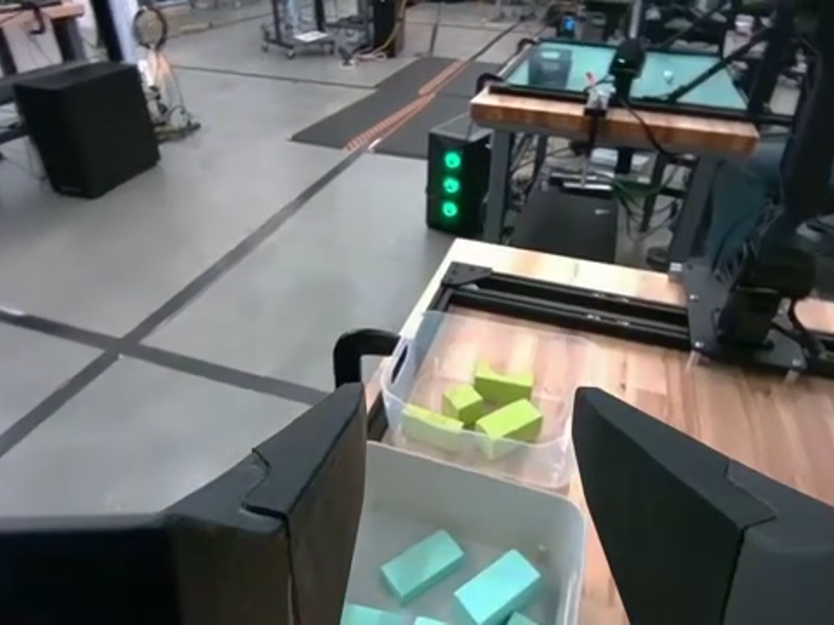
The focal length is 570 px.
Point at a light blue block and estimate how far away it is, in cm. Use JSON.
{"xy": [424, 565], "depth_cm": 43.3}
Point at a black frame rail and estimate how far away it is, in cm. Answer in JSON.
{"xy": [575, 309], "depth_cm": 74.0}
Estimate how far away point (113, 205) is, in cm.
303.8
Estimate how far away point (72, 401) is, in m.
1.81
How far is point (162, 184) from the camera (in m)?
3.30
